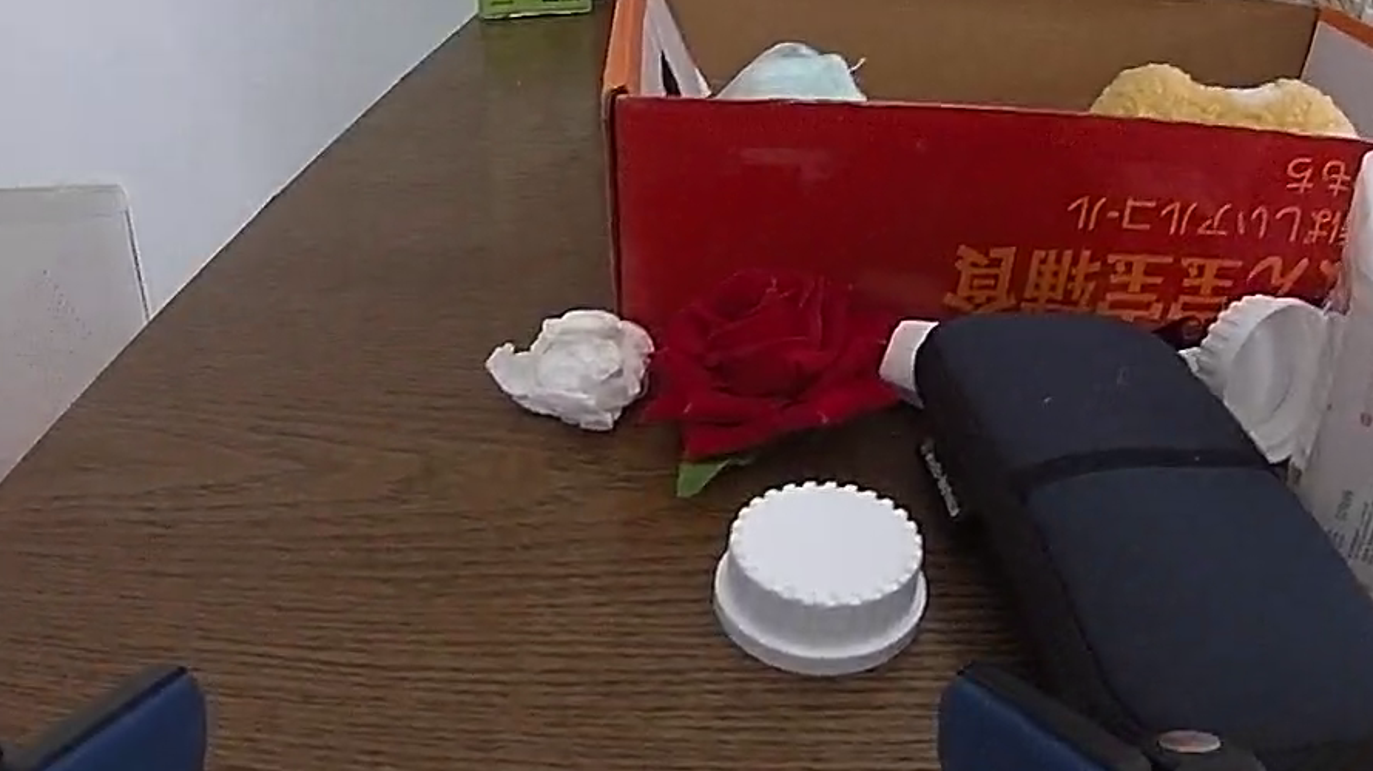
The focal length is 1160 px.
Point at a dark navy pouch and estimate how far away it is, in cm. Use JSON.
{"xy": [1140, 517], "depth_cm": 18.7}
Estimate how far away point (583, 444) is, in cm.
27.3
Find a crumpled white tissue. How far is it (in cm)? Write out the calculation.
Position in the image: (577, 366)
Edge pixels: (550, 417), (586, 310)
Apparent size = √((586 - 550)² + (417 - 310)²) = 113 px
Physical size ≈ 2.7 cm
Distance = focal length · physical size / apparent size = 1160 · 2.7 / 113 = 27.7 cm
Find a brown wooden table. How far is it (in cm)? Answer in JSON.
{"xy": [338, 440], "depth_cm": 28.0}
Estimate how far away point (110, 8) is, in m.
0.86
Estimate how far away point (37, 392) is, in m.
1.06
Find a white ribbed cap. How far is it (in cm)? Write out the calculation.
Position in the image: (819, 579)
Edge pixels: (715, 579), (924, 579)
Apparent size = 924 - 715 = 209 px
Physical size ≈ 3.9 cm
Distance = focal length · physical size / apparent size = 1160 · 3.9 / 209 = 21.6 cm
